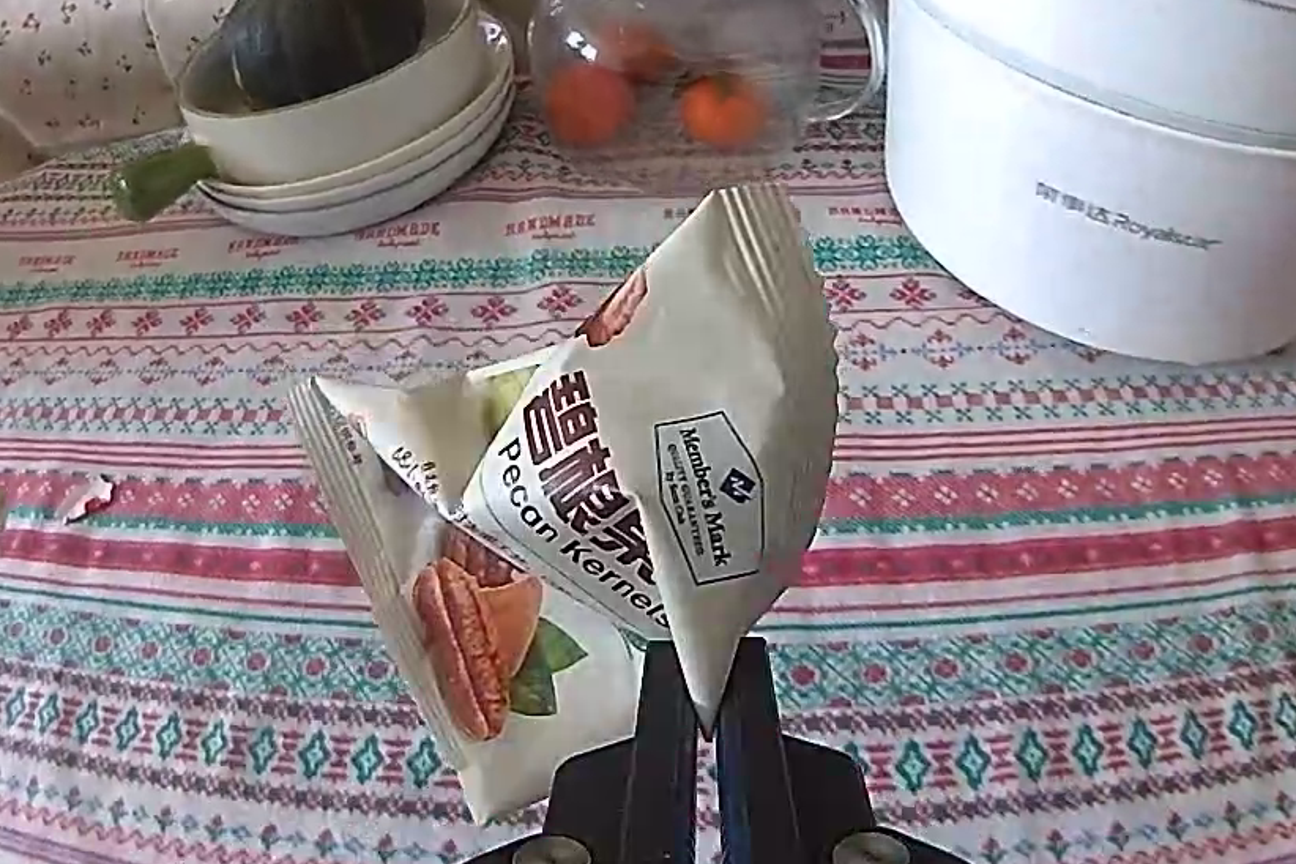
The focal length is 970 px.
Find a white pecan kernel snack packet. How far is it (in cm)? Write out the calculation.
Location: (625, 483)
Edge pixels: (553, 345), (716, 704)
Span in pixels = sqrt((716 - 553)^2 + (704 - 345)^2) = 394 px
Physical span: about 4.6 cm
Depth = focal length * physical span / span in pixels = 970 * 4.6 / 394 = 11.3 cm
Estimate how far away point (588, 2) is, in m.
0.395
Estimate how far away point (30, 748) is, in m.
0.260
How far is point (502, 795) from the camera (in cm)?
13.9
